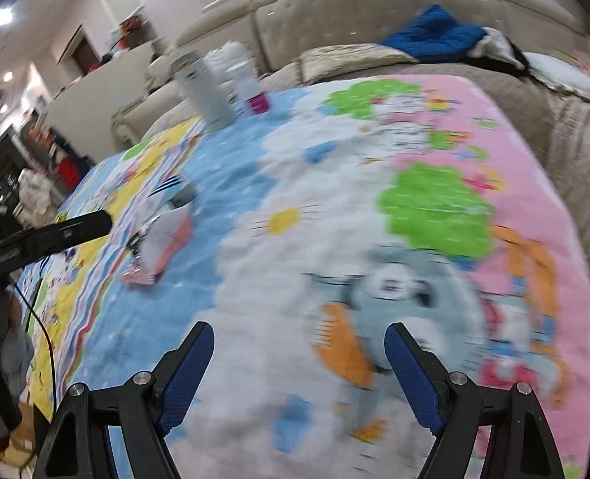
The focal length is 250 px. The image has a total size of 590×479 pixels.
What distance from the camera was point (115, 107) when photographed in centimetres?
134.4

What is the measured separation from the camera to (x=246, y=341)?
0.154 m

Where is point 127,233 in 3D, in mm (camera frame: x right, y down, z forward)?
(-243, -13, 311)

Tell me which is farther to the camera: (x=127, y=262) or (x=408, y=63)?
(x=408, y=63)

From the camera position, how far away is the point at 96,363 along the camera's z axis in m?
0.175

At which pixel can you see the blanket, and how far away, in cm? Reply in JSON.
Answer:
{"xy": [436, 213], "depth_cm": 16.8}

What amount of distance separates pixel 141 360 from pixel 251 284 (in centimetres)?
11.8

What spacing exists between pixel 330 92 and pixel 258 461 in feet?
1.567

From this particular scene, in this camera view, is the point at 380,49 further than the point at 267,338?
Yes

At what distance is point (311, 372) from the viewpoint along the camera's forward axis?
128 millimetres

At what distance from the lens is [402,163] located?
21.2cm

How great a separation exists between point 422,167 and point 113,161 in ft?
2.894

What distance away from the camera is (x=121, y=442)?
11.4 centimetres

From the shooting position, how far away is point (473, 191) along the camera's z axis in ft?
0.551

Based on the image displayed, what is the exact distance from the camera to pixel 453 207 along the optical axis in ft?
0.544

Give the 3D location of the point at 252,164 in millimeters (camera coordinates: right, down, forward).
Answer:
(-50, -88, 285)

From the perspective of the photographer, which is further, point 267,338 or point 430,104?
point 430,104

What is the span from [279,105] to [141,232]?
313 mm
